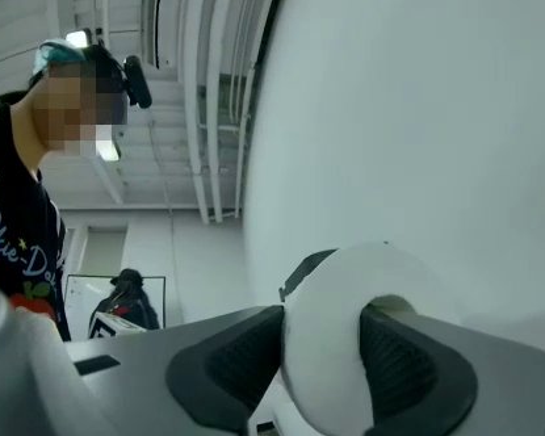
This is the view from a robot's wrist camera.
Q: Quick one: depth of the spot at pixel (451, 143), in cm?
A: 11.0 cm
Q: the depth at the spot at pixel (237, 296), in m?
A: 2.263 m
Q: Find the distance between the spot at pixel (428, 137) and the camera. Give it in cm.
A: 13.1 cm
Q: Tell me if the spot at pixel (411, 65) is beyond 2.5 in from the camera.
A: yes
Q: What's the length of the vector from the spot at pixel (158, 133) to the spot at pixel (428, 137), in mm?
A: 2378 mm
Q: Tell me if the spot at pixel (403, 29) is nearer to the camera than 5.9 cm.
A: no
